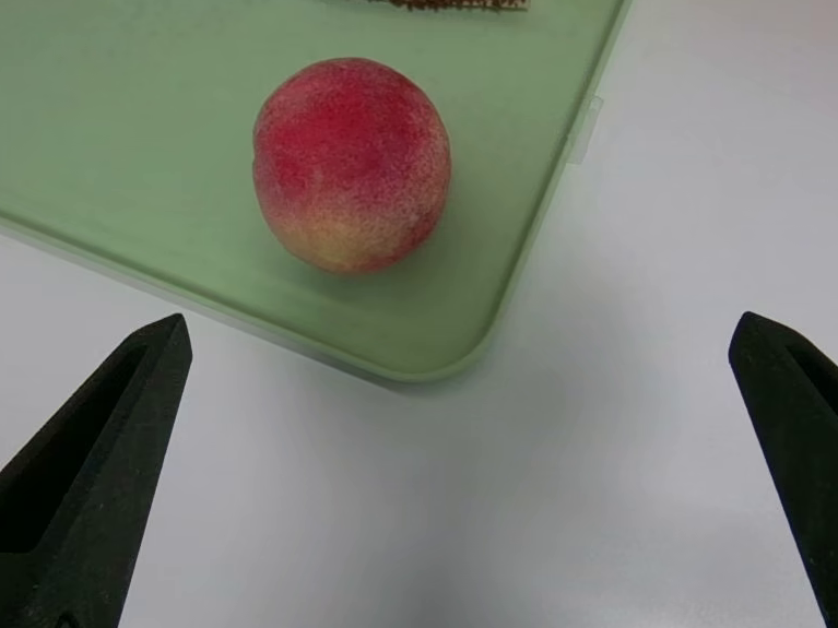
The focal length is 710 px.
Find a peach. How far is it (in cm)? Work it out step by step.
Location: (351, 164)
Edge pixels: (352, 58), (352, 274)
Span in the image = 274 - 58 = 216 px
True span ~ 7.3 cm
Distance from the camera = focal length * true span / span in the image = 710 * 7.3 / 216 = 24.0 cm
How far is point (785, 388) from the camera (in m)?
0.102
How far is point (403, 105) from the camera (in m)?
0.236
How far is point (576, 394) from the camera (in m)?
0.268
